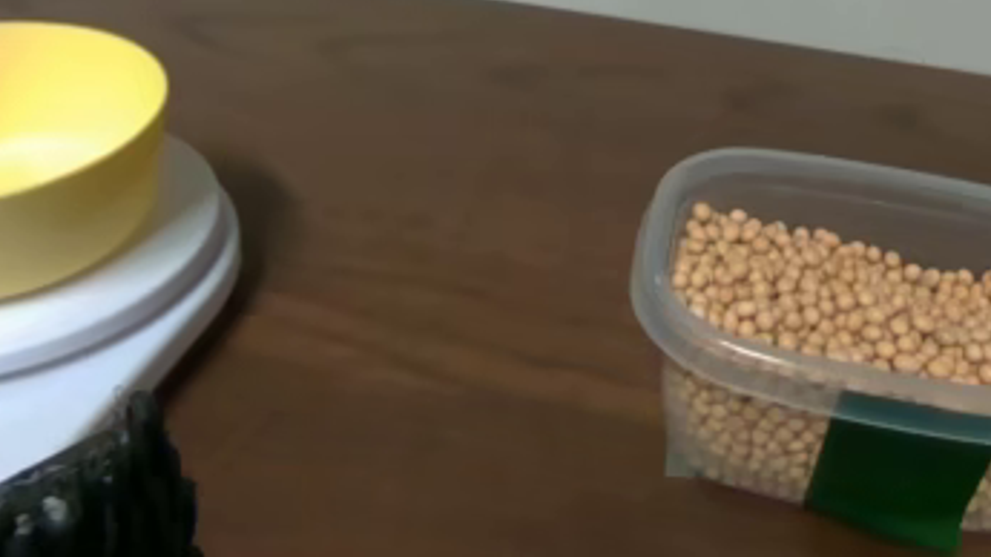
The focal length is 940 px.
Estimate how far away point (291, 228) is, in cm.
39.1
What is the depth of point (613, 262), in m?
0.39
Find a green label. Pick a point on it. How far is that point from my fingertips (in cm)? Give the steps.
Where the fingertips would meet: pixel (630, 503), depth ≈ 9.5 cm
Green label: pixel (900, 478), depth ≈ 26.4 cm
Ahead = object depth - fingertip depth = 26.4 - 9.5 = 16.9 cm
Right of the fingertips ≈ 7.6 cm
Down from the fingertips ≈ 5.5 cm
Distance = √(ahead² + right² + down²) = √(16.9² + 7.6² + 5.5²) = 19.3 cm
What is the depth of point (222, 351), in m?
0.33
